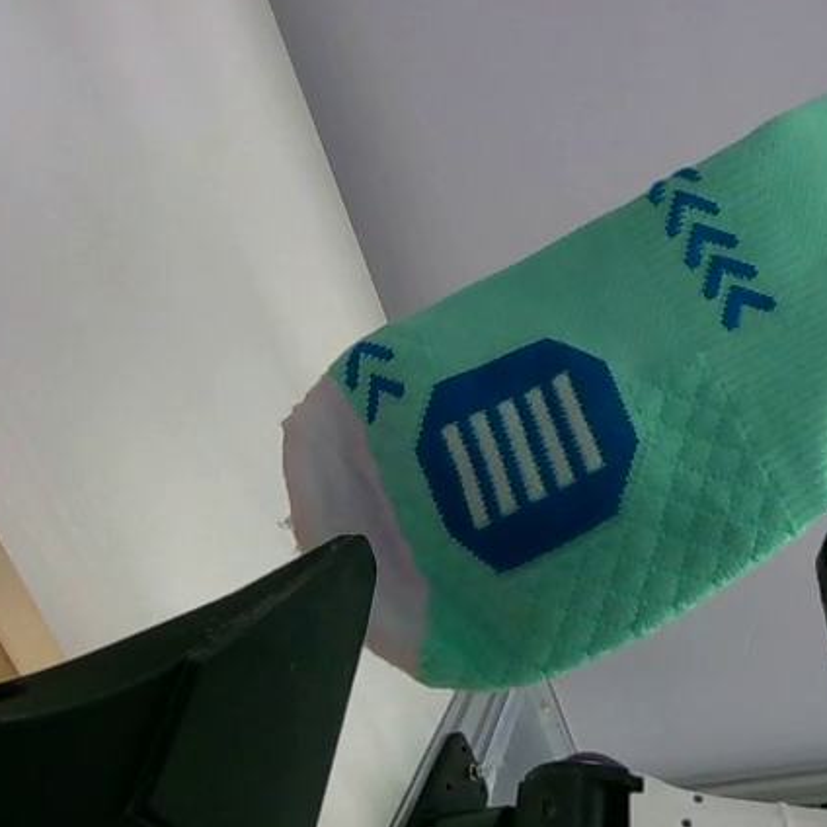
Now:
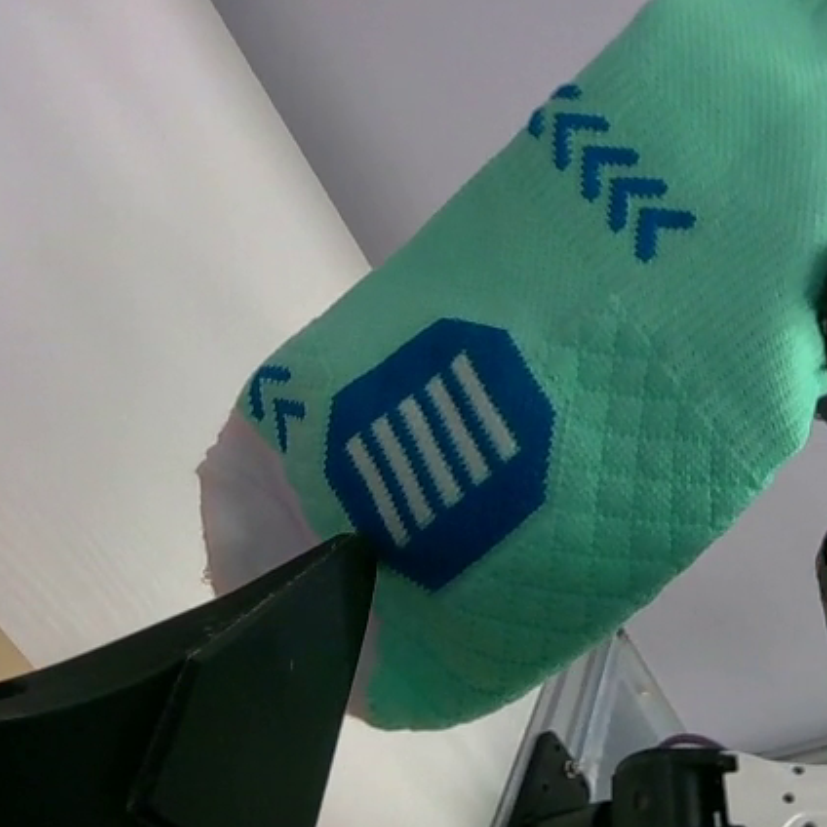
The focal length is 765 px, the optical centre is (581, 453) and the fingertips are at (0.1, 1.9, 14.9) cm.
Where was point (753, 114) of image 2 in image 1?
out of view
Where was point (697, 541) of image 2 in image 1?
[737, 568]
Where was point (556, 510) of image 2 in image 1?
[627, 522]
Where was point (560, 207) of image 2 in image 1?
[664, 268]
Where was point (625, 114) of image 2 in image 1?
[734, 205]
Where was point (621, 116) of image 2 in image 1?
[731, 206]
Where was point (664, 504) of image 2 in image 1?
[717, 533]
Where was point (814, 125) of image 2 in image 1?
out of view
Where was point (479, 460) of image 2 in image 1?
[566, 468]
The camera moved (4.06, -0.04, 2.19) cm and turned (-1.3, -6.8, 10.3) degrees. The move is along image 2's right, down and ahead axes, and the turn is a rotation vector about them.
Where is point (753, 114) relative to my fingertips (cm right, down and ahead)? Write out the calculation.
In image 1: out of view, so can't triangulate
Depth ≈ 14.2 cm
Right of the camera = (x - centre x) * depth / focal length = (753 - 581) * 14.2 / 765 = 3.2 cm
Down from the camera = (y - centre y) * depth / focal length = (114 - 453) * 14.2 / 765 = -6.3 cm
From the fingertips = (right, down, depth) - fingertips = (3.2, -6.3, 14.2) - (0.1, 1.9, 14.9) = (3.1, -8.2, -0.7) cm
Would closing now pinch that exact spot? no
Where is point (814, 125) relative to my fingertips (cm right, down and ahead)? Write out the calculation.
In image 1: out of view, so can't triangulate
Depth ≈ 14.1 cm
Right of the camera = (x - centre x) * depth / focal length = (814 - 581) * 14.1 / 765 = 4.3 cm
Down from the camera = (y - centre y) * depth / focal length = (125 - 453) * 14.1 / 765 = -6.0 cm
From the fingertips = (right, down, depth) - fingertips = (4.3, -6.0, 14.1) - (0.1, 1.9, 14.9) = (4.2, -7.9, -0.8) cm
Would closing now pinch that exact spot? no
